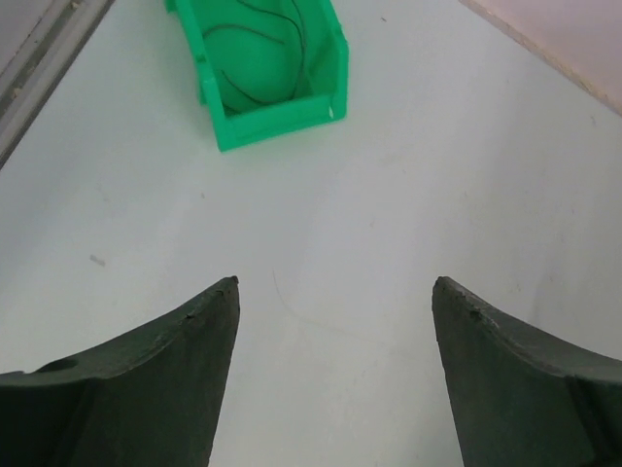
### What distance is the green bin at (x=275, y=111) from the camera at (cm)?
35.5 centimeters.

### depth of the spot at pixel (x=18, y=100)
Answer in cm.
35.6 centimeters.

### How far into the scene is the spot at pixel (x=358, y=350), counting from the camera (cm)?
39.5 centimeters.

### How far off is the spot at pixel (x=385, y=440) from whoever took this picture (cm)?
39.2 centimeters.

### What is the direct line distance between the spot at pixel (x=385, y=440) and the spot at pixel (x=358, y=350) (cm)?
8.9 centimeters.

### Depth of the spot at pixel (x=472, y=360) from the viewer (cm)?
10.2 centimeters.

